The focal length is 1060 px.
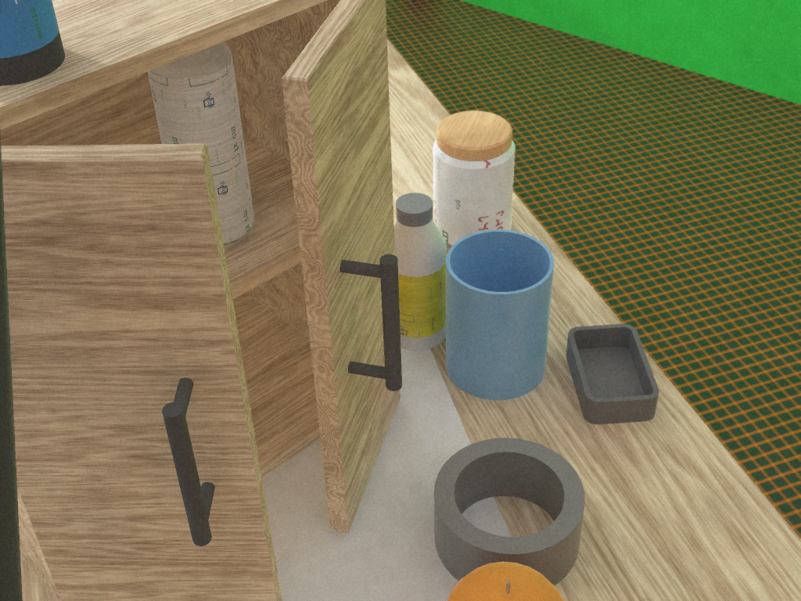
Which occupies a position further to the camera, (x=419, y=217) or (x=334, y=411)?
(x=419, y=217)

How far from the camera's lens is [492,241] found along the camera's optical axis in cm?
87.1

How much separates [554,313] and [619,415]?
5.62 inches

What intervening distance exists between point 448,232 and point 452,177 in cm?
6.4

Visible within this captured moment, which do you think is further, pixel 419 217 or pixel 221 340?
pixel 419 217

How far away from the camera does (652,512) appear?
0.778 meters

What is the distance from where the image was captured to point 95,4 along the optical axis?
0.617 metres

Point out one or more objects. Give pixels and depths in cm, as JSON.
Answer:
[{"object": "can", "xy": [212, 120], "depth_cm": 66.5}, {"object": "tray", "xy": [611, 374], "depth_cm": 88.8}]

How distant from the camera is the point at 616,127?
9.719 feet

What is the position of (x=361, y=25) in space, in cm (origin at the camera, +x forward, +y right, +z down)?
(61.4, -2.2, -15.9)

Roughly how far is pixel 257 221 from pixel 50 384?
8.75 inches

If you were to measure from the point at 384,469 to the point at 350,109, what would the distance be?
31.2cm

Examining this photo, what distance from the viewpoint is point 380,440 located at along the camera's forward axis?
822mm

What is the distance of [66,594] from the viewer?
694 millimetres

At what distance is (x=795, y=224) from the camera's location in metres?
2.582

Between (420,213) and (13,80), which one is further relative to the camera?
(420,213)

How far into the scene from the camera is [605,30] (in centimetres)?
333.7

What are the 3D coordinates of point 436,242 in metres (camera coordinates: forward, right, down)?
(0.864, 0.029, -0.047)
